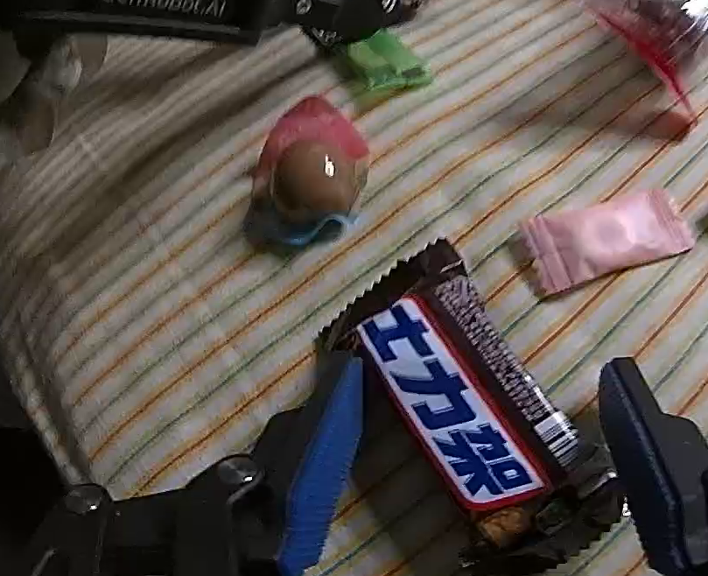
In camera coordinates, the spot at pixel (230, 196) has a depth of 17.0 cm.
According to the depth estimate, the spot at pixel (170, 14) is 11.6 cm from the camera.
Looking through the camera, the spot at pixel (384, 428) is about 12.9 cm away.
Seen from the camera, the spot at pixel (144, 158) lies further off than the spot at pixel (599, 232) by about 5.6 cm.
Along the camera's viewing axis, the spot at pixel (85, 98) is 21.8 cm out.
